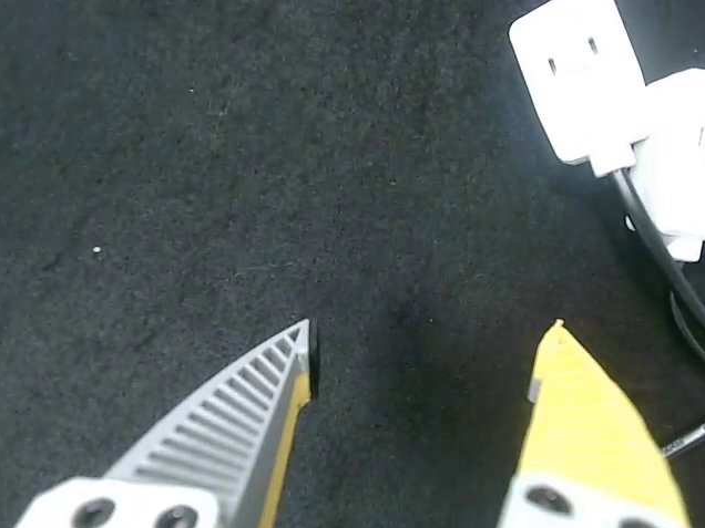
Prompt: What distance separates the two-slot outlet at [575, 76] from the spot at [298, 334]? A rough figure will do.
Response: Around 5 in.

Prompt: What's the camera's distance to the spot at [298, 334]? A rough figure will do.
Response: Around 5 in.

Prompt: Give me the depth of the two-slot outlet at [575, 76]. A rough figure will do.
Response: Around 6 in.

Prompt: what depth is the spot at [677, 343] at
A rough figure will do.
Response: Around 7 in.

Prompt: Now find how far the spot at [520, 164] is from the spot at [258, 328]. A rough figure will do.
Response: Around 4 in.

